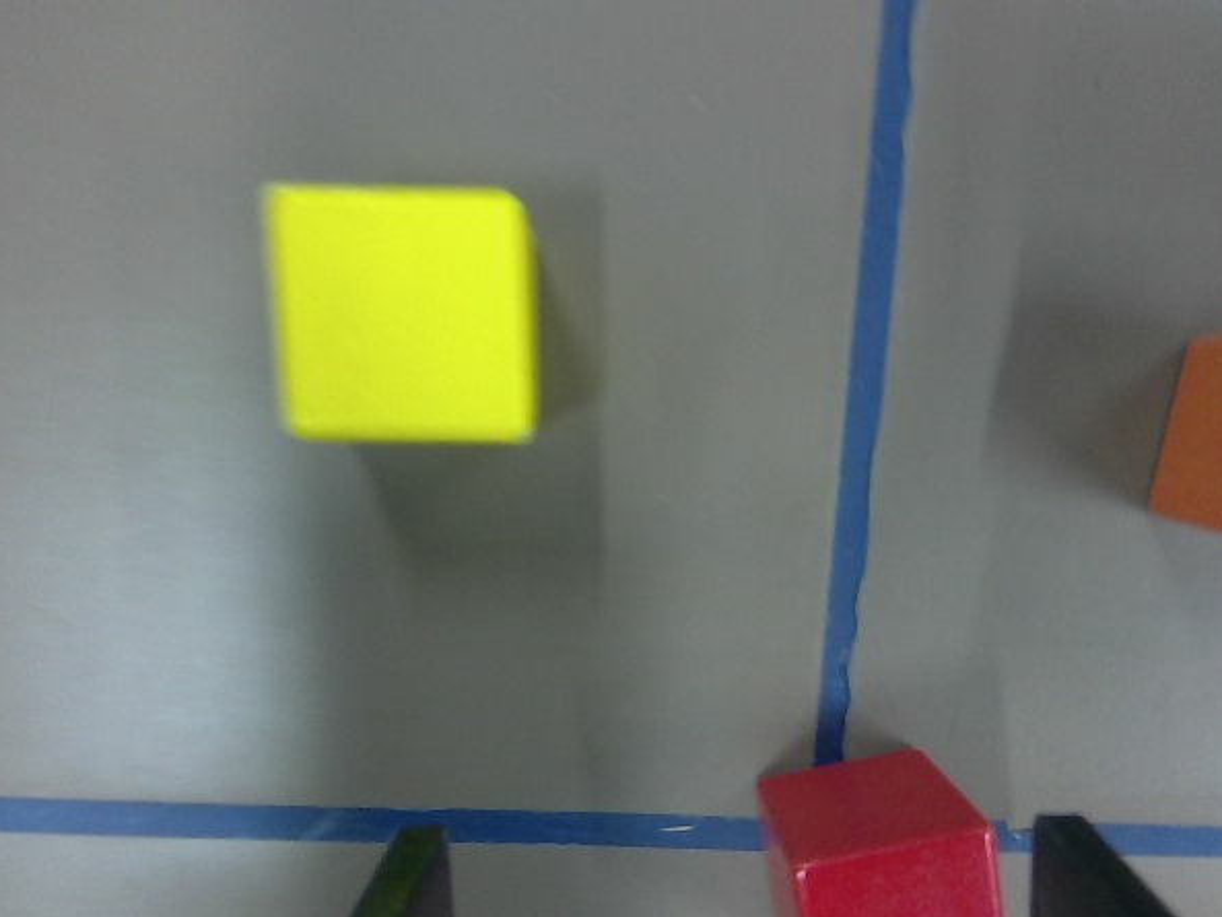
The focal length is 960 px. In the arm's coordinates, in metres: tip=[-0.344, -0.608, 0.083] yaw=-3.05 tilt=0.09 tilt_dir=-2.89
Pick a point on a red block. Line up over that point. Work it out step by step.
Red block: pixel (880, 850)
Spot straight below the gripper: (673, 673)
Gap right in the image: about 0.043 m
Gap up in the image: about -0.031 m
Image right, in the arm's axes = (cos(yaw), sin(yaw)) = (cos(-3.05), sin(-3.05)) = (-0.996, -0.091)
Image up, in the arm's axes = (-sin(yaw), cos(yaw)) = (0.091, -0.996)
Move = gap right * image right + gap up * image up = 0.043 * (-0.996, -0.091) + (-0.031) * (0.091, -0.996) = (-0.046, 0.027) m
Target = tip + move = (-0.344, -0.608) + (-0.046, 0.027) = (-0.390, -0.581) m
Distance to move = sqrt((-0.046)^2 + 0.027^2) = 0.053 m
Lined up before moving (within 0.02 m)? 0.053 >= 0.02, so no
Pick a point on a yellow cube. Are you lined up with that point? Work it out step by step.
Yellow cube: pixel (402, 287)
Spot straight below the gripper: (673, 673)
Gap right in the image: about -0.058 m
Gap up in the image: about 0.098 m
Image right, in the arm's axes = (cos(yaw), sin(yaw)) = (cos(-3.05), sin(-3.05)) = (-0.996, -0.091)
Image up, in the arm's axes = (-sin(yaw), cos(yaw)) = (0.091, -0.996)
Move = gap right * image right + gap up * image up = -0.058 * (-0.996, -0.091) + 0.098 * (0.091, -0.996) = (0.067, -0.092) m
Target = tip + move = (-0.344, -0.608) + (0.067, -0.092) = (-0.277, -0.700) m
Distance to move = sqrt(0.067^2 + (-0.092)^2) = 0.114 m
Lined up (within 0.02 m)? 0.114 >= 0.02, so no
